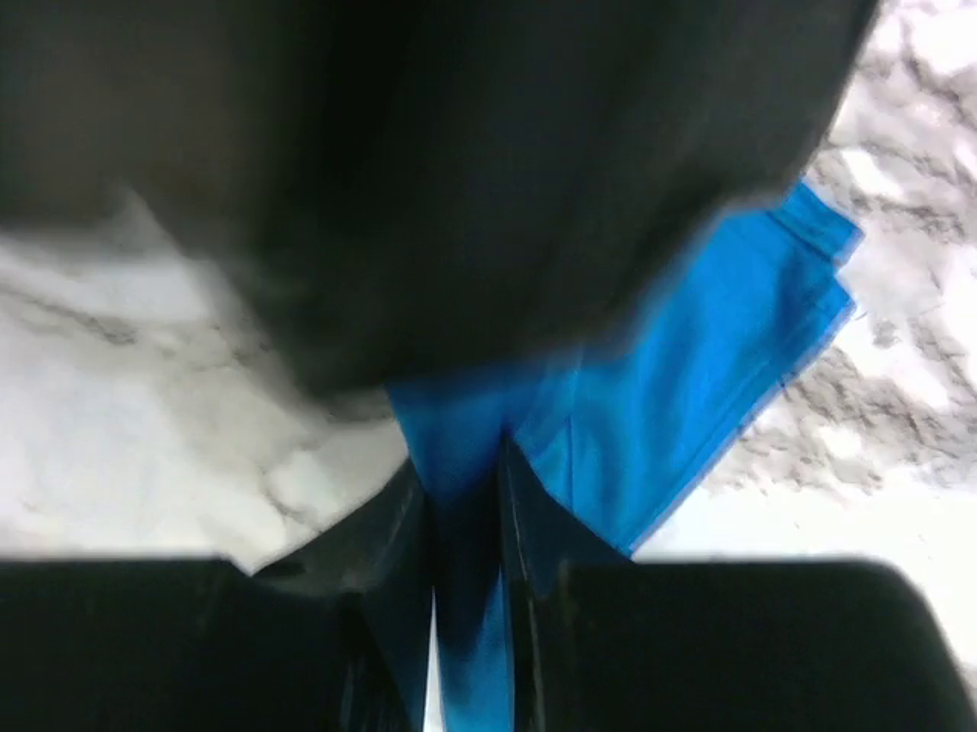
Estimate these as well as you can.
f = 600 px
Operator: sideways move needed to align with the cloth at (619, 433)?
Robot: 3.7 cm right
